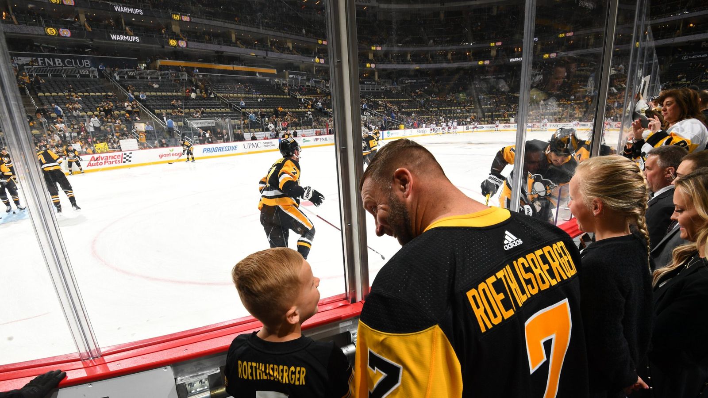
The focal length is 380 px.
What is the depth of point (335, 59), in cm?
348.8
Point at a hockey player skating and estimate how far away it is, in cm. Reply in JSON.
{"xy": [286, 200], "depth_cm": 487.6}
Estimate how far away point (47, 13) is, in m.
2.955
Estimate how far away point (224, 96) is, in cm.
366.9
